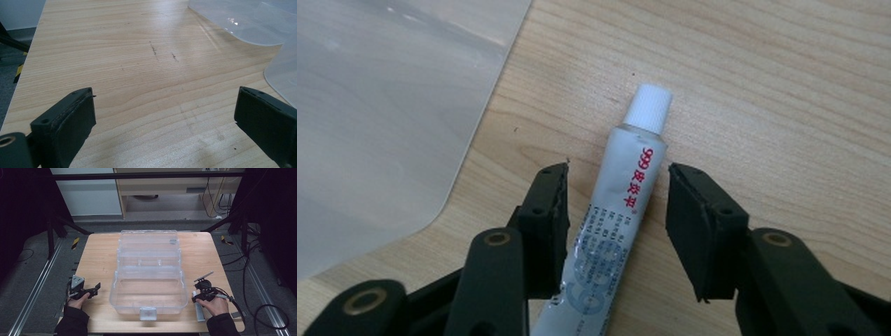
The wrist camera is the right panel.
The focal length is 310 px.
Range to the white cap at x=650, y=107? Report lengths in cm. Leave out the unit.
11.3
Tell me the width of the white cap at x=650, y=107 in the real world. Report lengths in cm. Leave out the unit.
1.3
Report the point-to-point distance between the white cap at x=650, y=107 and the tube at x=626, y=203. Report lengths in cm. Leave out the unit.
3.7
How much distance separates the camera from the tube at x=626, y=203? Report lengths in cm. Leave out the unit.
10.9
